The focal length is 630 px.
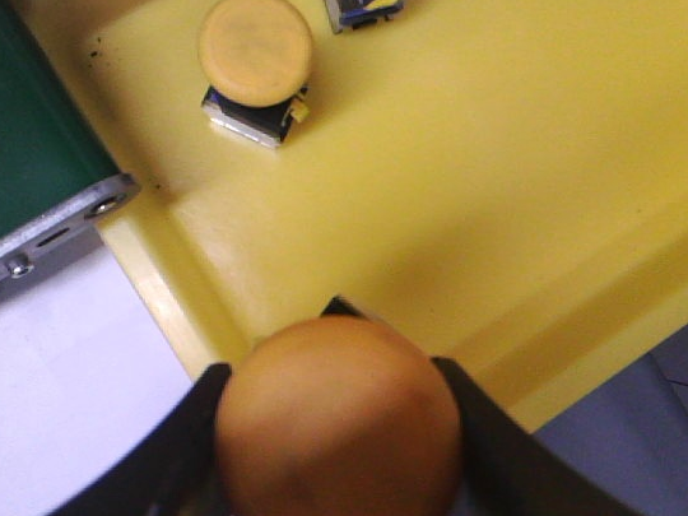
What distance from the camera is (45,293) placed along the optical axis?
0.264 metres

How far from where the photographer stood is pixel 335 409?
8.7 centimetres

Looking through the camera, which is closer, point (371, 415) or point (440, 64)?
point (371, 415)

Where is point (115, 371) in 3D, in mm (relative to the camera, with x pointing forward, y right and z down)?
(266, -97, 48)

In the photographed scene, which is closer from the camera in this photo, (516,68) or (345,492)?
(345,492)

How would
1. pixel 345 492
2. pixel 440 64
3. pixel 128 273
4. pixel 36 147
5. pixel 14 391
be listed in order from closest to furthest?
pixel 345 492 → pixel 36 147 → pixel 128 273 → pixel 14 391 → pixel 440 64

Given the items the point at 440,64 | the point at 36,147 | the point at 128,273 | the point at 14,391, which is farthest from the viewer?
the point at 440,64

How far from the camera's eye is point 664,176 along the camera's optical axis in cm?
30.4

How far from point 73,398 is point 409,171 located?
6.90 inches

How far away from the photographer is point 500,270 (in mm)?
290

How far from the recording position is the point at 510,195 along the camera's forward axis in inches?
11.50

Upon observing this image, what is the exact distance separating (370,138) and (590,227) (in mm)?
111

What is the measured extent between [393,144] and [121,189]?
128 millimetres

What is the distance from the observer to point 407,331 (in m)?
0.283

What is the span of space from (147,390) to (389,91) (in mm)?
170

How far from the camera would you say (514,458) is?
0.082 metres

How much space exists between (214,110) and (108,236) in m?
0.066

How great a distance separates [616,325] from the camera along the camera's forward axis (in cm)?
27.4

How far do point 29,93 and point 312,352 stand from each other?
16.1cm

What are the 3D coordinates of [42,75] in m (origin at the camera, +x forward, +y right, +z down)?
(0.204, -0.099, -0.060)

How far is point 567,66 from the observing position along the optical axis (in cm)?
29.9

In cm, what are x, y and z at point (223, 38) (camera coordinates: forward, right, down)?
(20.3, -3.9, -7.2)
